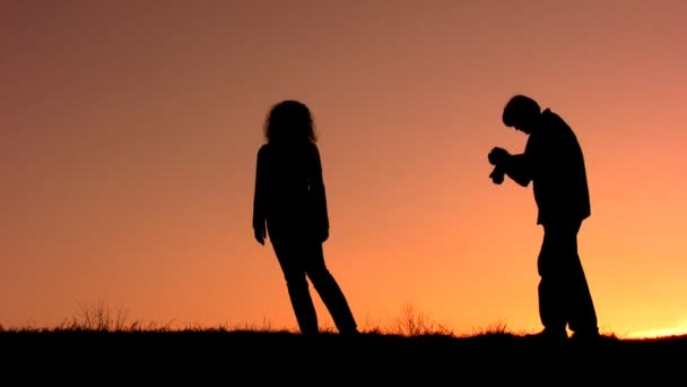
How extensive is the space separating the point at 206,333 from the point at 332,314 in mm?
1278

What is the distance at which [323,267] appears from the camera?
8.45m

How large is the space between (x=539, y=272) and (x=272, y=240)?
2435 millimetres

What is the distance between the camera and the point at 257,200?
8.60m

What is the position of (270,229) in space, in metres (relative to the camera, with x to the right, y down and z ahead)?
(-0.66, 0.32, 8.52)

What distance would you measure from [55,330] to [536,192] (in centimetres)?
473

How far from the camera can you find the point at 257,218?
8.58 meters

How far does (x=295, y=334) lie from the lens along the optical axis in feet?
28.2

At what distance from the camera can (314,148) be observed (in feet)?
27.9

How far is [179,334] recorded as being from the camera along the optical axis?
28.0ft

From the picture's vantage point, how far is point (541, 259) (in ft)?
27.5

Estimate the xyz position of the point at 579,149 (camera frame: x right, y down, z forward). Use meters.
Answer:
(2.11, -0.39, 8.37)

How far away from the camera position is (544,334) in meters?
8.59

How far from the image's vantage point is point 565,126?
8406mm

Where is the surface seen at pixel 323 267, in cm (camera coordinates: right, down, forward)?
(-18, 67, 845)
